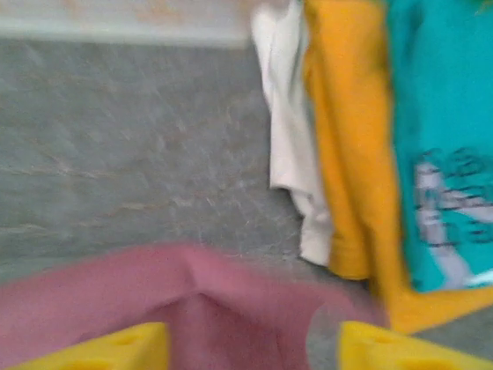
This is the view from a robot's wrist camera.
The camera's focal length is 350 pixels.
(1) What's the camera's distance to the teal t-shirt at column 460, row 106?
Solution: 20.1 centimetres
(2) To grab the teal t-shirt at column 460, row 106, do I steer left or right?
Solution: right
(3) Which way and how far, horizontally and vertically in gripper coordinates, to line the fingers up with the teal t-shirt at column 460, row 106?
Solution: right: 12.2 centimetres, then up: 3.9 centimetres
